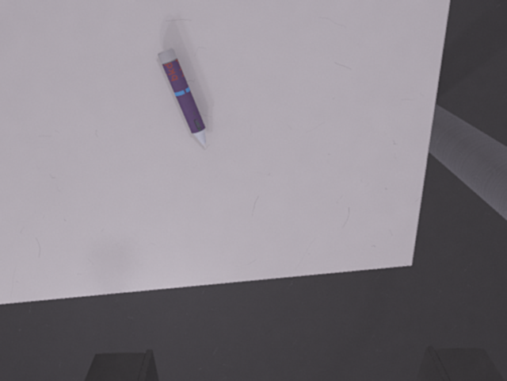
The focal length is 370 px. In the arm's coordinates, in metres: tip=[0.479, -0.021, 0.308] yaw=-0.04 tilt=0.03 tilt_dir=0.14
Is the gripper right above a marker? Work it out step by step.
Marker: at (183, 94)
Going straight down, the gripper lands at: (253, 99)
Error right in the picture ≈ -0.066 m
Error up in the picture ≈ 0.010 m
Picture right, in the arm's axes = (cos(yaw), sin(yaw)) = (cos(-0.04), sin(-0.04)) = (0.999, -0.040)
Picture up, in the arm's axes = (-sin(yaw), cos(yaw)) = (0.040, 0.999)
Move = error right · picture right + error up · picture up = -0.066 · (0.999, -0.040) + 0.010 · (0.040, 0.999) = (-0.066, 0.013) m
New position = tip + move = (0.479, -0.021) + (-0.066, 0.013) = (0.413, -0.008) m
Length of the move = √((-0.066)² + 0.013²) = 0.067 m
Lined up (within 0.02 m)? 0.067 ≥ 0.02, so no
